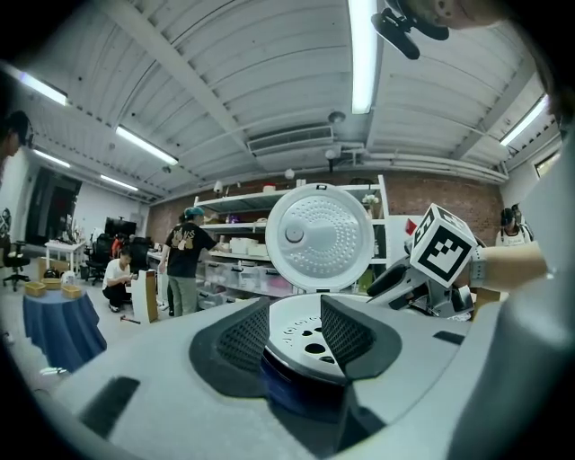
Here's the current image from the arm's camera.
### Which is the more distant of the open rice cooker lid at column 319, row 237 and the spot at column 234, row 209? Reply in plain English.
Of the pair the open rice cooker lid at column 319, row 237 and the spot at column 234, row 209, the one farther out is the spot at column 234, row 209.

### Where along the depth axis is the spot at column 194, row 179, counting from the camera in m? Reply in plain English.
The camera is separated from the spot at column 194, row 179 by 3.02 m.

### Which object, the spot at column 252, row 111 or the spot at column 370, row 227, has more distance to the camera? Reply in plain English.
Of the spot at column 252, row 111 and the spot at column 370, row 227, the one with the larger depth is the spot at column 252, row 111.

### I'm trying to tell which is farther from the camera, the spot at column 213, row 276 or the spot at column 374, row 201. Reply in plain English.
Looking at the spot at column 213, row 276 and the spot at column 374, row 201, the one further back is the spot at column 213, row 276.

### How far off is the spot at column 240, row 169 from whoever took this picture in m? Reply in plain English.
The estimated depth of the spot at column 240, row 169 from the camera is 2.79 m.

